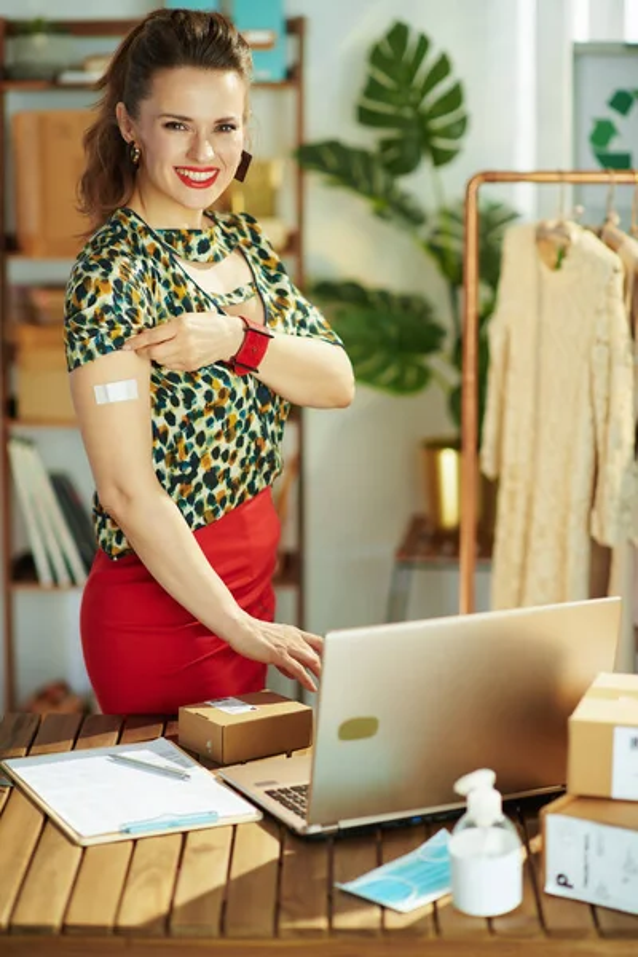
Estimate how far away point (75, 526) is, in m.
5.02
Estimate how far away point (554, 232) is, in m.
3.73
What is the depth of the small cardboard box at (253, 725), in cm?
246.9
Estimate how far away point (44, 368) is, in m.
4.92
